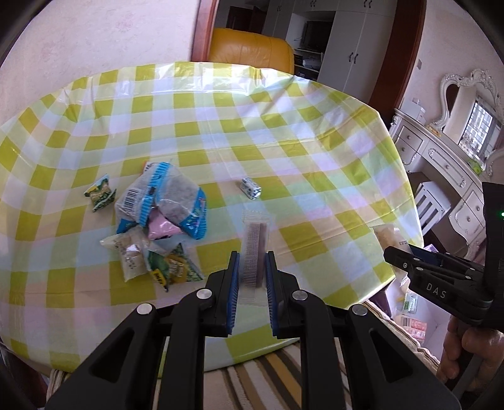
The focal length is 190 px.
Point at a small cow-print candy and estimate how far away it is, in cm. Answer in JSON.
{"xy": [251, 188], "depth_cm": 28.8}
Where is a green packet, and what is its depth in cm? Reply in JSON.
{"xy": [99, 196], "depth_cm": 22.2}
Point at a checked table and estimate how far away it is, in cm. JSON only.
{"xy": [283, 132], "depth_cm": 45.3}
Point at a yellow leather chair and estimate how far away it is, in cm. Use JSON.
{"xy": [252, 47], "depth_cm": 101.2}
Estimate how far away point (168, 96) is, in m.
0.419
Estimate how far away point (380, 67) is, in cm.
113.1
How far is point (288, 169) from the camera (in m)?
0.375
